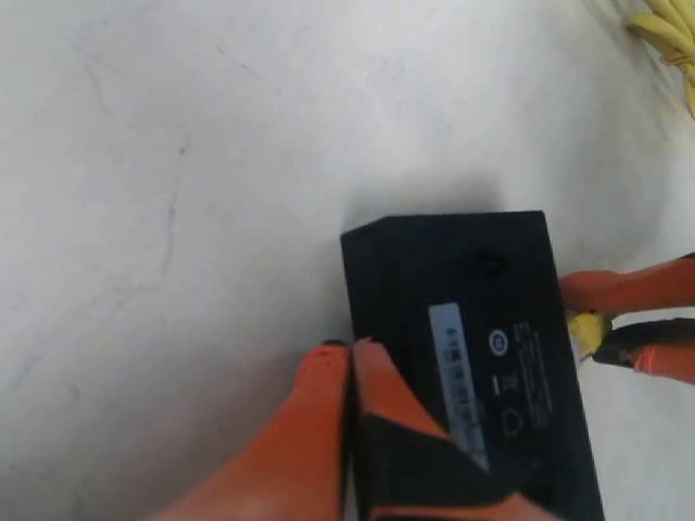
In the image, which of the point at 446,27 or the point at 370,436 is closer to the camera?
the point at 370,436

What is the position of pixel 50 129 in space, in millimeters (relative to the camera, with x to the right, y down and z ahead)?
(-58, -21, 106)

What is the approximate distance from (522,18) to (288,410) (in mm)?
185

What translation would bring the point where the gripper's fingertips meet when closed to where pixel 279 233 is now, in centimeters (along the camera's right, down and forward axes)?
(-1.8, -3.2, 1.1)

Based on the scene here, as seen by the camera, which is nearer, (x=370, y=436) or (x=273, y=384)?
(x=370, y=436)

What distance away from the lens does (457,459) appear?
0.240ft

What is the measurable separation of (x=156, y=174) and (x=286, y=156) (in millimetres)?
33

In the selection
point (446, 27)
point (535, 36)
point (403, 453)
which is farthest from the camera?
point (535, 36)

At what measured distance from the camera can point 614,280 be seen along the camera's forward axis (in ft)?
0.546

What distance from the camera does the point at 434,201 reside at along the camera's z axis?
0.532ft

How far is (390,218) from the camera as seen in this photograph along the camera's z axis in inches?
4.69

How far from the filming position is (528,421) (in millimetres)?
125

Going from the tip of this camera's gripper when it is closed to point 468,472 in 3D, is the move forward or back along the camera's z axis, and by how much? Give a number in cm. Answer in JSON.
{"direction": "back", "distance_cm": 5.0}

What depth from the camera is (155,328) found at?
0.361ft

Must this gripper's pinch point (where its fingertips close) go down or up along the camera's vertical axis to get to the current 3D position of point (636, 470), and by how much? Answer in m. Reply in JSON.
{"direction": "down", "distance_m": 0.052}

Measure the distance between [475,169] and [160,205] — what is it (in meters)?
0.103

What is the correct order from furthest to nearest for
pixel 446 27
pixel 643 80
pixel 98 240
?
pixel 643 80 > pixel 446 27 > pixel 98 240

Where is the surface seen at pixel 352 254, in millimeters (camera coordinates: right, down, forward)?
(2, 5, 133)

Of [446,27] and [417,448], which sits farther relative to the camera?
[446,27]

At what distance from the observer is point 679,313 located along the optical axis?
0.758 ft

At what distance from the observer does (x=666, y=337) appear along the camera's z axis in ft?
0.513

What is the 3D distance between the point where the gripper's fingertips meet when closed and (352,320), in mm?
18

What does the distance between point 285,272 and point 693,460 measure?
19.5 cm

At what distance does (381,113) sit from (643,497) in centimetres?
16.5

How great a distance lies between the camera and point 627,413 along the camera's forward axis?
0.643ft

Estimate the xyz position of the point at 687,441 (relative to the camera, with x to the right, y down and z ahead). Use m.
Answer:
(0.138, 0.083, 0.217)

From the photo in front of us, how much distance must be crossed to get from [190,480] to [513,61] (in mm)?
174
